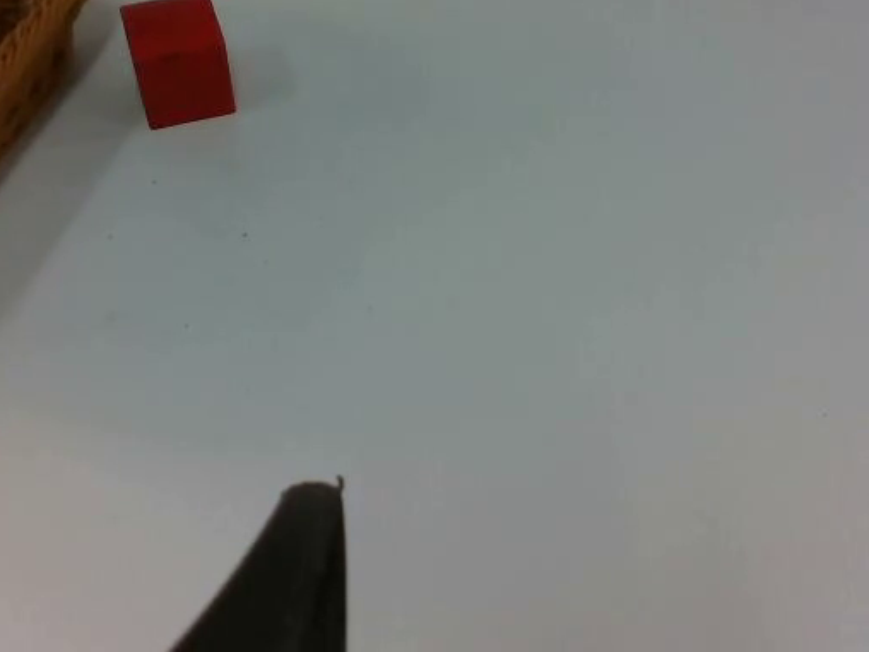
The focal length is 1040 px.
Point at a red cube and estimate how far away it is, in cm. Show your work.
Location: (173, 35)
Endpoints: (135, 68), (224, 50)
Size in pixels = sqrt((224 - 135)^2 + (68 - 50)^2) = 91 px
Real size: about 4.7 cm
Depth = focal length * real size / size in pixels = 1040 * 4.7 / 91 = 53.7 cm
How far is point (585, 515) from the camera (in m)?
0.43
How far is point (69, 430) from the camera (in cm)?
45.6
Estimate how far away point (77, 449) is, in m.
0.45
